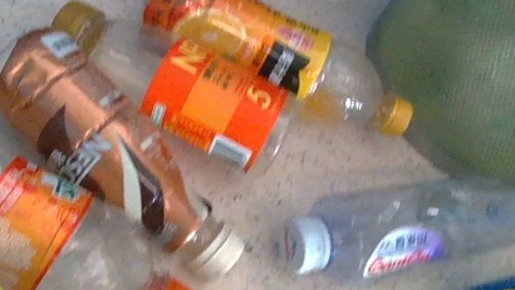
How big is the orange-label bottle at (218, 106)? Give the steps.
True size ≈ 7.4 cm
Endpoints: (156, 74), (269, 133)
Apparent size = sqrt((269 - 156)^2 + (133 - 74)^2) = 127 px
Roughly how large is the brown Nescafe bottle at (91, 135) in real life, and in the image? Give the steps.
True size ≈ 16.2 cm
Endpoints: (8, 48), (223, 273)
Apparent size = sqrt((223 - 8)^2 + (273 - 48)^2) = 311 px
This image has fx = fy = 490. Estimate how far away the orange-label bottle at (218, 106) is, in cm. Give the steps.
Distance = focal length * true size / apparent size = 490 * 7.4 / 127 = 28.6 cm
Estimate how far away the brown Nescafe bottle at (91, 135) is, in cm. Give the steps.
Distance = focal length * true size / apparent size = 490 * 16.2 / 311 = 25.5 cm
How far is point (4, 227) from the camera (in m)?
0.213
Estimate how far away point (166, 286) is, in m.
0.246
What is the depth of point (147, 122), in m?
0.269
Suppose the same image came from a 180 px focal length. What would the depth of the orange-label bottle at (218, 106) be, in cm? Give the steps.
Distance = focal length * true size / apparent size = 180 * 7.4 / 127 = 10.5 cm
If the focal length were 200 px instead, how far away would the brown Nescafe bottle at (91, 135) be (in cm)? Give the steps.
Distance = focal length * true size / apparent size = 200 * 16.2 / 311 = 10.4 cm
